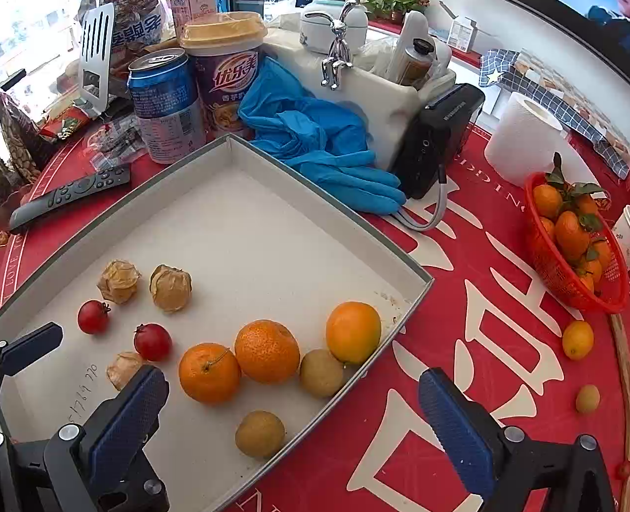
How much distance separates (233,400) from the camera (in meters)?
0.160

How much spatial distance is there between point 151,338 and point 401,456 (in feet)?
0.546

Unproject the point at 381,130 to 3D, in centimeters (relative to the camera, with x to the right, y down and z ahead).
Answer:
(5.8, -10.7, 23.9)

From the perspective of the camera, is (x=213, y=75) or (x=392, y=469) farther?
(x=213, y=75)

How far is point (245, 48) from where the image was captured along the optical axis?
217 millimetres

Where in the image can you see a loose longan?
(587,398)

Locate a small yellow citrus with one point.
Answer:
(578, 339)

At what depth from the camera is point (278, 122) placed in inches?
9.73

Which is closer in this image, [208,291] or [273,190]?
[208,291]

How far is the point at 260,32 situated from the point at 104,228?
21.4 cm

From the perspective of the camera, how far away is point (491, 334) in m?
0.202

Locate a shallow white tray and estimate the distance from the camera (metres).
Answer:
(248, 239), 0.224 metres

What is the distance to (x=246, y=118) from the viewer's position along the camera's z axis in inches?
9.88

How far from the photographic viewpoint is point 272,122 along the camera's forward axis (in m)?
0.248

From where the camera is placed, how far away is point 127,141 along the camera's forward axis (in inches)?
10.74

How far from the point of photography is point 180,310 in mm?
187

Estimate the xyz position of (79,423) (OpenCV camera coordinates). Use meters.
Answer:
(-0.153, 0.107, 0.131)

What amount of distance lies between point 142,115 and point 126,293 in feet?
0.533

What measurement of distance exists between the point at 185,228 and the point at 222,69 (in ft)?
0.485

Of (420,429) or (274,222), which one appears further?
(274,222)
